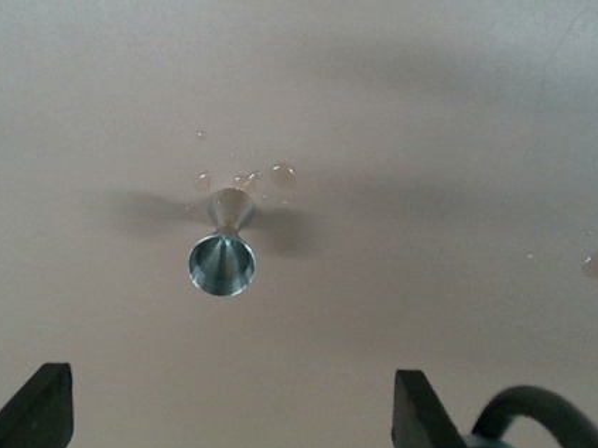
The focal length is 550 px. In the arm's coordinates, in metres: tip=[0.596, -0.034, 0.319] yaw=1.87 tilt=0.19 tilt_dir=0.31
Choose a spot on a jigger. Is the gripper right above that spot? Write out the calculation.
Jigger: at (221, 262)
Going straight down, the gripper lands at: (253, 153)
Error right in the image ≈ -0.025 m
Error up in the image ≈ -0.060 m
Image right, in the arm's axes = (cos(yaw), sin(yaw)) = (cos(1.87), sin(1.87)) = (-0.295, 0.956)
Image up, in the arm's axes = (-sin(yaw), cos(yaw)) = (-0.956, -0.295)
Move = error right × image right + error up × image up = -0.025 × (-0.295, 0.956) + (-0.060) × (-0.956, -0.295) = (0.065, -0.006) m
Target = tip + move = (0.596, -0.034) + (0.065, -0.006) = (0.661, -0.040) m
Distance to move = √(0.065² + (-0.006)²) = 0.065 m
Lined up (within 0.02 m)? 0.065 ≥ 0.02, so no
